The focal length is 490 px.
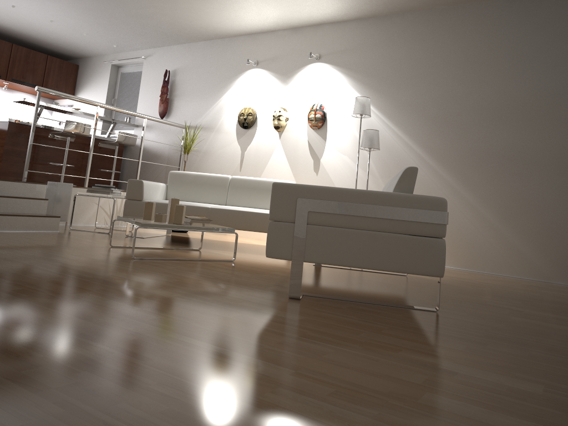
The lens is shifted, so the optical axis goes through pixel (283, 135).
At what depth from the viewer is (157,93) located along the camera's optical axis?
25.3ft

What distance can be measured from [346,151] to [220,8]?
235 cm

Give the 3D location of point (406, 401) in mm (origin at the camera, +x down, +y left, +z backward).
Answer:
(672, -309, -1227)

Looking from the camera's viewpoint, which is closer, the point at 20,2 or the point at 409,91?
the point at 409,91

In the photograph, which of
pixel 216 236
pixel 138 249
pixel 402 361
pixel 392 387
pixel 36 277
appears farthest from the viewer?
pixel 216 236

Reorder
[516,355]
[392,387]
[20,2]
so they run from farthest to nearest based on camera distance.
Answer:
[20,2] > [516,355] > [392,387]

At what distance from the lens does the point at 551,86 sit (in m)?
4.67

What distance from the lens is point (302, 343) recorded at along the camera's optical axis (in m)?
1.66

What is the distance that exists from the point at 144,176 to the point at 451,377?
262 inches

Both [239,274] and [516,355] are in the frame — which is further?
[239,274]

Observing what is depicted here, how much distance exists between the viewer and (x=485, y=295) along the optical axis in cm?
319

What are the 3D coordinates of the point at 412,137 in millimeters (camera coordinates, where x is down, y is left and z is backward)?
(28, -1414, -5327)

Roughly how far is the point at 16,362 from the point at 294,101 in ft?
17.0

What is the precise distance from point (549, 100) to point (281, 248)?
3480 millimetres

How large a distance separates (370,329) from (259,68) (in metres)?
5.07

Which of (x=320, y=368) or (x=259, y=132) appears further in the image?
(x=259, y=132)

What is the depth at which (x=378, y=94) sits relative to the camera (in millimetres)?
5640

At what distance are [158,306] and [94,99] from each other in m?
7.32

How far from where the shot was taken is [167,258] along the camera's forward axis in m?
3.45

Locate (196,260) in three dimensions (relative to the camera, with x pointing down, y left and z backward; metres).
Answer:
(0.92, 0.65, -3.56)

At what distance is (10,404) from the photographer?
100 centimetres

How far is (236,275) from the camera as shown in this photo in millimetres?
3020

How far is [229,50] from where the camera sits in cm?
703
